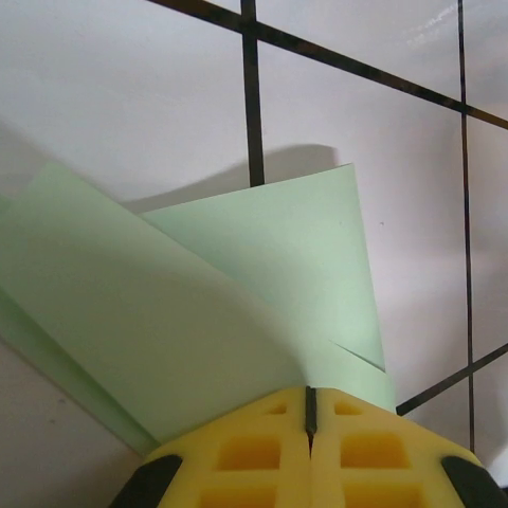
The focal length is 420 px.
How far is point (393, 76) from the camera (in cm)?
12.5
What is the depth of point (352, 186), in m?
0.110
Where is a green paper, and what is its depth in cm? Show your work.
Location: (178, 343)
Opposite edges: (129, 413), (219, 272)
Apparent span = sqrt((219 - 129)^2 + (413 - 272)^2) = 167 px
Actual span: about 2.9 cm
Depth = focal length * actual span / apparent span = 420 * 2.9 / 167 = 7.3 cm
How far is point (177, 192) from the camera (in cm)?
7.7
